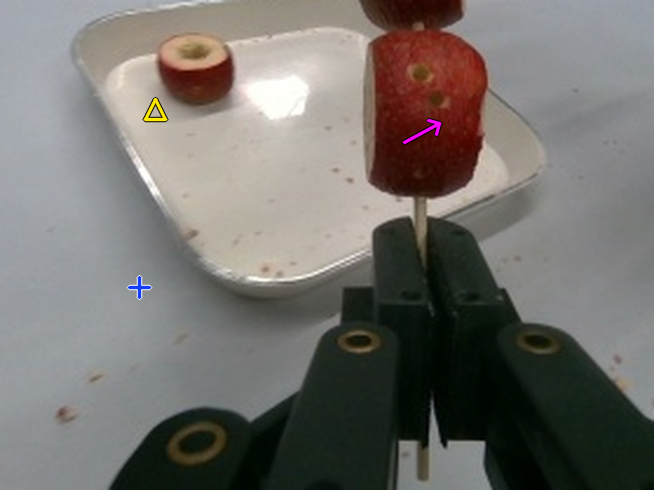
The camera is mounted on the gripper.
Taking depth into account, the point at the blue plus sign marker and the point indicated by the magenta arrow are 110 millimeters apart.
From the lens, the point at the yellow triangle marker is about 203 millimeters away.
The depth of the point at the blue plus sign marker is 156 millimeters.
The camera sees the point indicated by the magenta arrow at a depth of 81 millimeters.
